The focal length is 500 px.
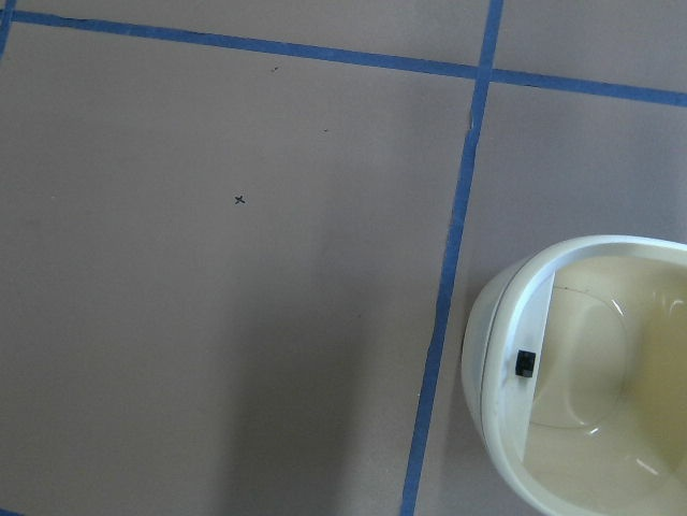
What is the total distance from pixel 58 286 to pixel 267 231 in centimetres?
17.6

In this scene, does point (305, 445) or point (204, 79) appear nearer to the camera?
point (305, 445)

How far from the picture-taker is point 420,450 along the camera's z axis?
358 mm

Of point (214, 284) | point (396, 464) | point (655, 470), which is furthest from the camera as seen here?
point (214, 284)

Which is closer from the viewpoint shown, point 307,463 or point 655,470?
point 655,470

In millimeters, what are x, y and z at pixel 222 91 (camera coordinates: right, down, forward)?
(-97, -131, 396)

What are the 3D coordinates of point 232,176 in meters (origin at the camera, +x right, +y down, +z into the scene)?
(-0.088, -0.062, 0.389)

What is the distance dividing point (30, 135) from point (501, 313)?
15.71 inches

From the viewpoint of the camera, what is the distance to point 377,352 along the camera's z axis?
1.204 feet

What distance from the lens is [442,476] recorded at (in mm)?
355

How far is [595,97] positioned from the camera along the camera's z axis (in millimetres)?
366

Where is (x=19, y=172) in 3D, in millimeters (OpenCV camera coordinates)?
(-268, -69, 408)

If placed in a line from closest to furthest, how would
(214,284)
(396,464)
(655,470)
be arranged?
(655,470) < (396,464) < (214,284)

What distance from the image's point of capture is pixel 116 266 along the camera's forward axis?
1.290 ft

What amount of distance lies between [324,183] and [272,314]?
0.354 ft

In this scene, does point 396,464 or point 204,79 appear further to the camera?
point 204,79

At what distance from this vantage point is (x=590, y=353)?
34.7 centimetres

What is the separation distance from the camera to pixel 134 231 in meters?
0.394

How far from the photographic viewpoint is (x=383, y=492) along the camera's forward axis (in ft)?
1.176

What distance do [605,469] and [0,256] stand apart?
471 millimetres

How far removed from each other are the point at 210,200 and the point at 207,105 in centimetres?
7.7

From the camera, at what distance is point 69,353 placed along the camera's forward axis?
391 millimetres

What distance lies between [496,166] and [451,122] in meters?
0.047
